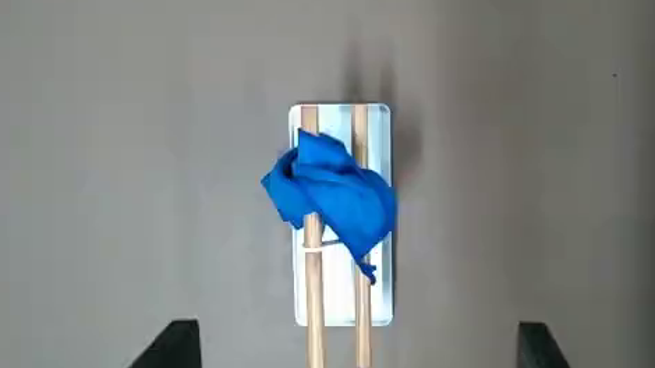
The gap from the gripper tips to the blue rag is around twenty-eight centimetres.
